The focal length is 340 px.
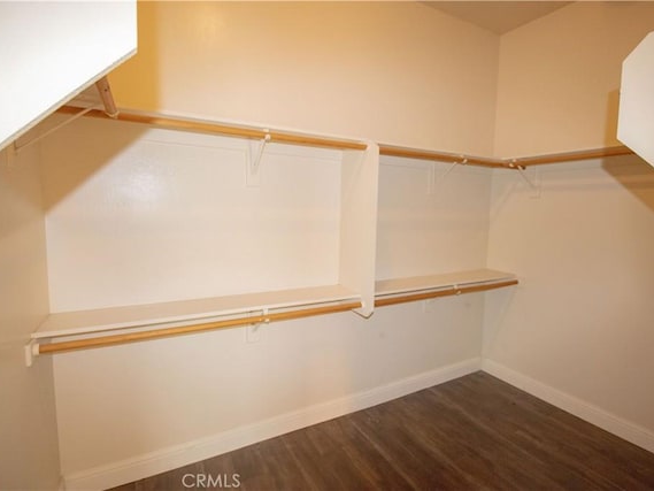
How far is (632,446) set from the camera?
83.3 inches

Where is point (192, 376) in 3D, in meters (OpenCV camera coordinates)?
(-0.75, 0.73, 1.92)

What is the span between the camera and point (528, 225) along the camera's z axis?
271 cm

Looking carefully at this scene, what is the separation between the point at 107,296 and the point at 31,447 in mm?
652

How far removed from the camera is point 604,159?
2.26m

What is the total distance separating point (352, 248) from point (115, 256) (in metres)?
1.28

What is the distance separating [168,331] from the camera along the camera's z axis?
1577mm

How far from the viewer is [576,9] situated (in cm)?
239

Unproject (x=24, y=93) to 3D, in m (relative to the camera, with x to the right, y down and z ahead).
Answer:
(-0.51, -0.26, 0.58)

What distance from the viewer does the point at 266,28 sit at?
1.96 metres

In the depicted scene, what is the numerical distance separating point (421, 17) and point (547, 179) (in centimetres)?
155

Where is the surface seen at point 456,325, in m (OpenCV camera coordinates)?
(1.12, 0.69, 2.90)

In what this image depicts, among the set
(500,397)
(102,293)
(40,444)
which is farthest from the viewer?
(500,397)

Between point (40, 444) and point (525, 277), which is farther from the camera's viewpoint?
point (525, 277)

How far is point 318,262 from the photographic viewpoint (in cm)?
221

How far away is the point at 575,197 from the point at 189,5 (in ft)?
8.95

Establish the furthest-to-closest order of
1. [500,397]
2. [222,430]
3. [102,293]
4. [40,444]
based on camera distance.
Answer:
[500,397] → [222,430] → [102,293] → [40,444]

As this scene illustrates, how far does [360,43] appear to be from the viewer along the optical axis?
7.47 feet

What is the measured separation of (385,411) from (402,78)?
7.93ft

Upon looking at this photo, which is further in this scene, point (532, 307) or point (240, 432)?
point (532, 307)

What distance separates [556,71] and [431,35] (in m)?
0.97

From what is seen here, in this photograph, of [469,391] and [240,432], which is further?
[469,391]

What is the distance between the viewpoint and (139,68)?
5.59 feet
